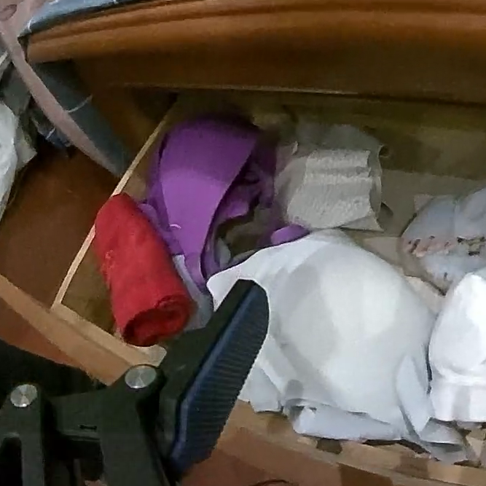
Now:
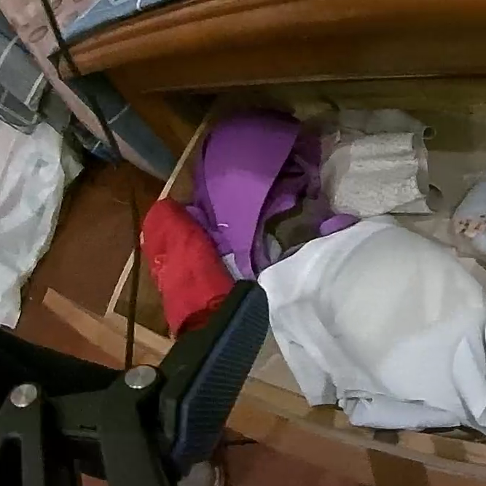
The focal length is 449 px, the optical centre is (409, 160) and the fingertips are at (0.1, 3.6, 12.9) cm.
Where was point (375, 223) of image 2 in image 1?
[325, 236]
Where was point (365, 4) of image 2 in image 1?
[338, 23]
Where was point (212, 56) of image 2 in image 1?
[180, 57]
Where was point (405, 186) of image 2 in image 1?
[358, 202]
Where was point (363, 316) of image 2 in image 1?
[310, 327]
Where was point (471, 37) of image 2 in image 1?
[436, 64]
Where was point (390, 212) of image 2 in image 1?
[341, 226]
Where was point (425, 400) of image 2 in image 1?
[368, 412]
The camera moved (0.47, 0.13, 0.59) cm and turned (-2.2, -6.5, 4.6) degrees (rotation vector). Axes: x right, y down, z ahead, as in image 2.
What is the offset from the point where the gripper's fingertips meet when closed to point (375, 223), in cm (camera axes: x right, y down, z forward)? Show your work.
In image 1: (325, 236)
Lens distortion: small
With the camera's turn undone = (325, 236) rotated by (2.2, 6.5, -4.6) degrees = (383, 222)
Parallax in x = 383 - 375 = 8 px, too small to triangulate
Estimated depth: about 31.2 cm
Right of the camera = (x - centre x) * depth / focal length = (375 - 409) * 31.2 / 449 = -2.4 cm
Down from the camera = (y - centre y) * depth / focal length = (223 - 160) * 31.2 / 449 = 4.4 cm
From the fingertips = (right, down, depth) - fingertips = (-2.4, 4.4, 31.2) - (0.1, 3.6, 12.9) = (-2.5, 0.8, 18.3) cm
Would closing now pinch that exact spot? no
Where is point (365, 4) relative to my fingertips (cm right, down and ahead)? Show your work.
In image 1: (338, 23)
Lens distortion: small
With the camera's turn undone = (338, 23) rotated by (2.2, 6.5, -4.6) degrees = (378, 10)
Parallax in x = 378 - 365 = 13 px
Pixels from centre = 378 - 409 = -31 px
Depth = (focal length * move right - pixels from centre * move ahead) / parallax = (449 * 0.47 - (-31) * 0.59) / 13 = (211.03 - (-18.29)) / 13 = 229.32 / 13 = 17.6 cm
Right of the camera: about -1.8 cm
Down from the camera: about -6.4 cm
From the fingertips = (right, down, depth) - fingertips = (-1.8, -6.4, 17.6) - (0.1, 3.6, 12.9) = (-1.9, -10.0, 4.7) cm
Would closing now pinch that exact spot? no
